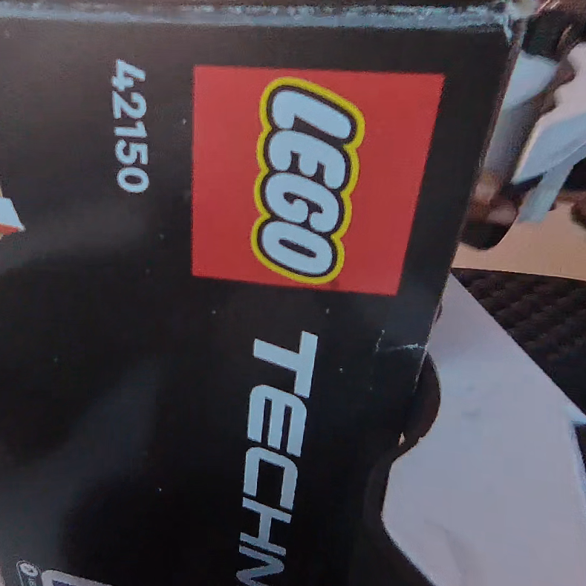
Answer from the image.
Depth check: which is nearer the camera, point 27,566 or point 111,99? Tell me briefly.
Between point 111,99 and point 27,566, the nearer to the camera turns out to be point 111,99.
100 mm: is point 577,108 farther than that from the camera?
Yep.
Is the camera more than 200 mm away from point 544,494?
Nope.
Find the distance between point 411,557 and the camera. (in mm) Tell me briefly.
The camera is separated from point 411,557 by 71 mm.
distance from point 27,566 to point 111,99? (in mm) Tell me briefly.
From point 27,566 to point 111,99 it is 108 mm.
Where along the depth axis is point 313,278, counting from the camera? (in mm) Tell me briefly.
Looking through the camera, point 313,278 is about 87 mm away.
